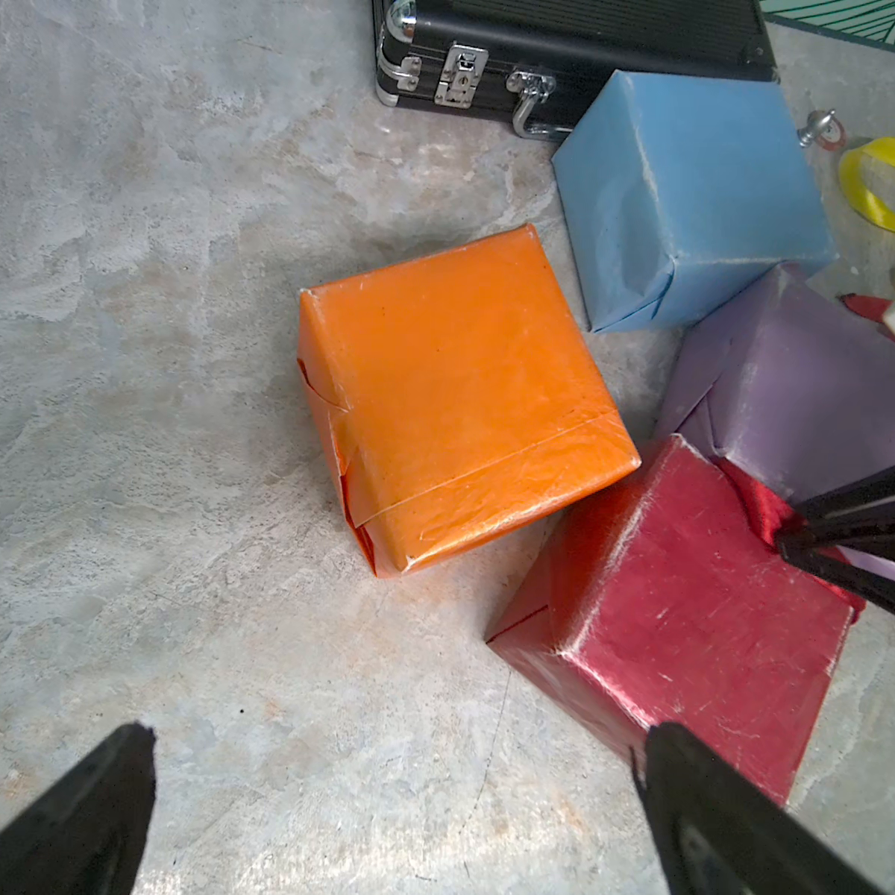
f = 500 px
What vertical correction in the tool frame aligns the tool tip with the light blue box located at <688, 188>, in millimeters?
The TCP, moving up or down in the end effector's frame to center on the light blue box located at <688, 188>, needs to go 87 millimeters up.
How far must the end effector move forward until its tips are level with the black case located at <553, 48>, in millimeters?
343 millimeters in the pointing direction.
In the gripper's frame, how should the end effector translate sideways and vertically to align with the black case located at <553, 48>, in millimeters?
Aligning the claw with the black case located at <553, 48> in gripper coordinates takes 102 millimeters to the right and 164 millimeters up.
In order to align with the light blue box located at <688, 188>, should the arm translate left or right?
The light blue box located at <688, 188>? right.
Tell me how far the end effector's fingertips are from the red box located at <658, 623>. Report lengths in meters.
Something like 0.189 meters.
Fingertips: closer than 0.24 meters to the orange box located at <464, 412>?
Yes.
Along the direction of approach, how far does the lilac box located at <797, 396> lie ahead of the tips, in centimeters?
20.3 centimeters in the pointing direction.
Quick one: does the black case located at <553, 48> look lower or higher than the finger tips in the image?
The black case located at <553, 48> is higher in the image.
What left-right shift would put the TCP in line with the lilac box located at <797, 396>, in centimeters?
Roughly 22.5 centimeters to the right for the lilac box located at <797, 396>.
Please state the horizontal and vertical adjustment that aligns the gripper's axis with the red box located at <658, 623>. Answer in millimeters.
To center the red box located at <658, 623> on the tool axis, the gripper moves 123 millimeters to the right and 85 millimeters down.
